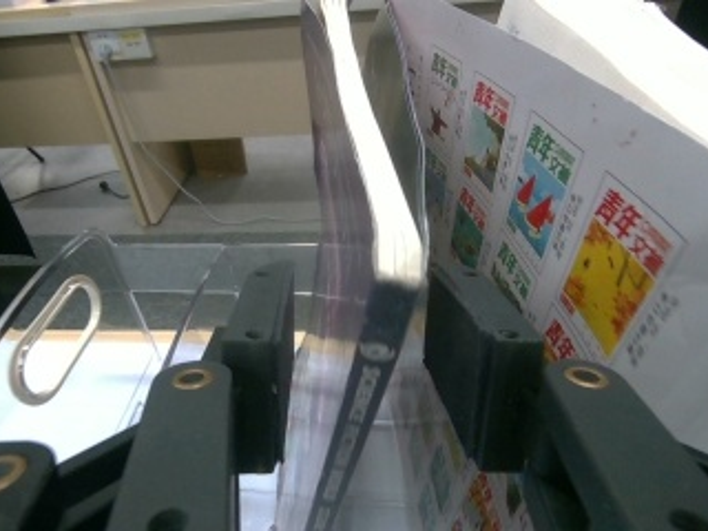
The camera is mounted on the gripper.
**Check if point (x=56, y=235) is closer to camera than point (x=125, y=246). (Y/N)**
N

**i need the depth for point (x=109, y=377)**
approx. 12.9 inches

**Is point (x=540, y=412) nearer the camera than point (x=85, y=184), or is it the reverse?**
point (x=540, y=412)

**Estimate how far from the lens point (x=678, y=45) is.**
approx. 4.8 inches

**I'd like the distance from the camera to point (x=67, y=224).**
approx. 68.2 inches

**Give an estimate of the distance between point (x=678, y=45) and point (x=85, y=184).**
approx. 87.9 inches

